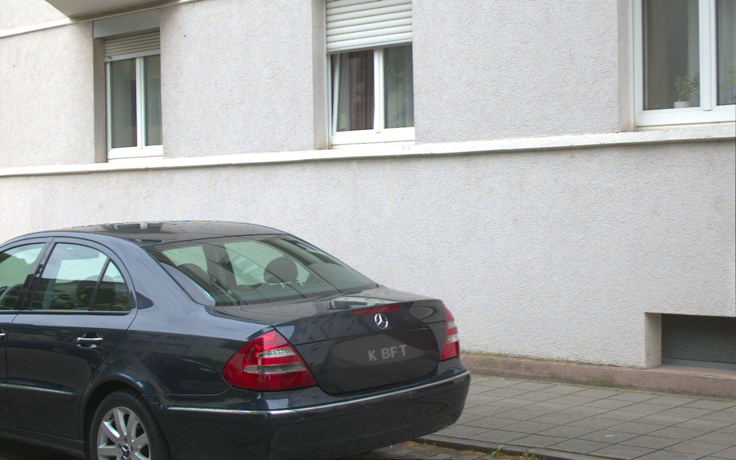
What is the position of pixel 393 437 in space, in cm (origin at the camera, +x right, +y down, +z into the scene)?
(14, 106, 658)

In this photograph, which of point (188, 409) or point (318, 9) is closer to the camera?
point (188, 409)

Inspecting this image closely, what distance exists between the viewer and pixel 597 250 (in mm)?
9665

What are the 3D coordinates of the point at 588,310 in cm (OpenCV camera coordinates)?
(165, 63, 973)

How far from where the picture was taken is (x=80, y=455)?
7350mm

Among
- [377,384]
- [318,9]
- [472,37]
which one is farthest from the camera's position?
[318,9]

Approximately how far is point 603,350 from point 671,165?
1.46m

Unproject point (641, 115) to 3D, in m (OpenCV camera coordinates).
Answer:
(2.01, -0.79, 9.58)

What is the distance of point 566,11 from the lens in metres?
9.79

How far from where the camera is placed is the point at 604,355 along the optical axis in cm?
964

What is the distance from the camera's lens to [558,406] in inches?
366

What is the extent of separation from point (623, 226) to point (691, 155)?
763 mm

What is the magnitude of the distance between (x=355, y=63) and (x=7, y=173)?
5.36 meters

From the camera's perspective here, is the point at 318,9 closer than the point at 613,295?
No

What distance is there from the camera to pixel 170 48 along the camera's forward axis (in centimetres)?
1319

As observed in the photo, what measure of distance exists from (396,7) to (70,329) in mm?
5056

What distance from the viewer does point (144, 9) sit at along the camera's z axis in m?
13.5

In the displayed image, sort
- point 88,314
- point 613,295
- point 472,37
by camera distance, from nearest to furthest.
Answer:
point 88,314
point 613,295
point 472,37

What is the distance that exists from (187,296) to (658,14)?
4815 millimetres

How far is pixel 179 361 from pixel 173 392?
6.3 inches

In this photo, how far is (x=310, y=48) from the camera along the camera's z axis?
1176 centimetres

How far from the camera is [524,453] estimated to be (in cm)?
778
